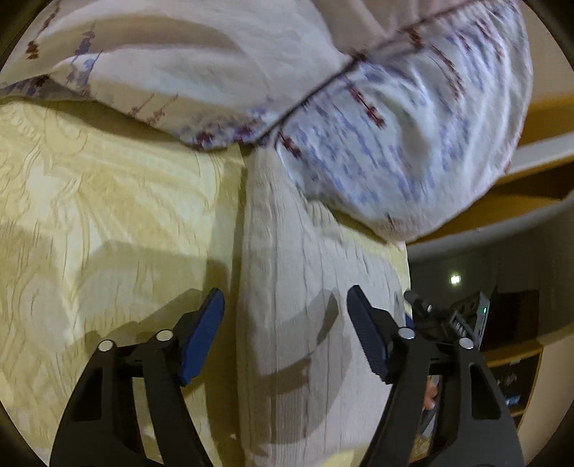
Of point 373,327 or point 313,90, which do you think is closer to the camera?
point 373,327

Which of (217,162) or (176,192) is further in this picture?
(217,162)

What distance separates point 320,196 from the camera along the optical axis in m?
0.193

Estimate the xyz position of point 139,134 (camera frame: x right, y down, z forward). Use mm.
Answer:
(-91, -61, 106)

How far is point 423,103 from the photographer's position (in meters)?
0.120

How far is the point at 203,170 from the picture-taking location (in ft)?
0.458

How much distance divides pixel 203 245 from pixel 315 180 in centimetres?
9.9

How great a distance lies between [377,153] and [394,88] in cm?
5.4

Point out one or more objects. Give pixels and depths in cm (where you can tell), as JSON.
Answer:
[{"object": "floral pillows", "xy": [395, 125], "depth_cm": 13.7}, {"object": "yellow patterned bedspread", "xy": [90, 215]}, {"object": "cable-knit garment", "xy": [287, 323]}]

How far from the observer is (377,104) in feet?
0.420

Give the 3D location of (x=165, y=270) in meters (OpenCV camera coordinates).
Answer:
(-0.066, 0.020, 0.107)

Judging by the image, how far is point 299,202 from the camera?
0.162 meters

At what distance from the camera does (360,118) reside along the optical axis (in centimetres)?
13.6

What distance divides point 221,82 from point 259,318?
121 millimetres

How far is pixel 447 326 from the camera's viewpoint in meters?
0.194

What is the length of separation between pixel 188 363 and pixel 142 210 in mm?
84

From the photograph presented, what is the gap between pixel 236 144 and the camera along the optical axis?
0.555 ft

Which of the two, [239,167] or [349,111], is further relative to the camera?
[239,167]
